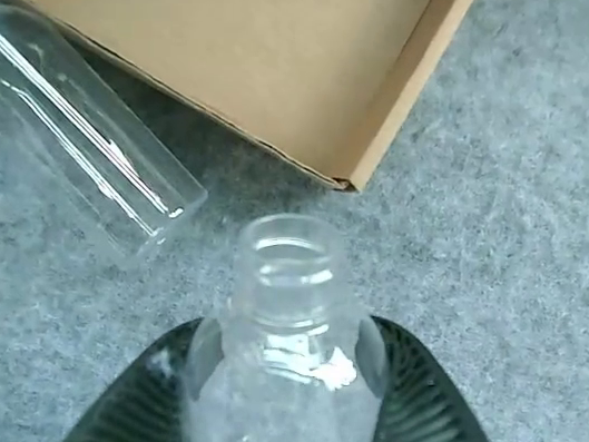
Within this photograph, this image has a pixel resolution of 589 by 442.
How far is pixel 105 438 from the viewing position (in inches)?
3.23

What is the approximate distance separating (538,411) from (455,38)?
0.165m

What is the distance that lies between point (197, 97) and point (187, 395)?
0.427 ft

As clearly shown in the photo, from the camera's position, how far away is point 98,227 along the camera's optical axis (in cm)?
19.9

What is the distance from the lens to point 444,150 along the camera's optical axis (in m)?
0.208

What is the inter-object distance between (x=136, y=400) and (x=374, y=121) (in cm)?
12.4

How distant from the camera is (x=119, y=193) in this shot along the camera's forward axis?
0.652ft

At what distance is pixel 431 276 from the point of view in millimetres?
210

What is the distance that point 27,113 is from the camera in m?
0.195

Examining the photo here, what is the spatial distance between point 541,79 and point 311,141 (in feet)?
0.332

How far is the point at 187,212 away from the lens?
0.201 metres

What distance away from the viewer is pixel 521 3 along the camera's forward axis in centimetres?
20.9

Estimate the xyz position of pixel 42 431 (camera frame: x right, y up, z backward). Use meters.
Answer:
(-0.100, -0.084, -0.200)

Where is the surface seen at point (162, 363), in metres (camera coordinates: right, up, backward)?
(-0.027, -0.029, -0.102)
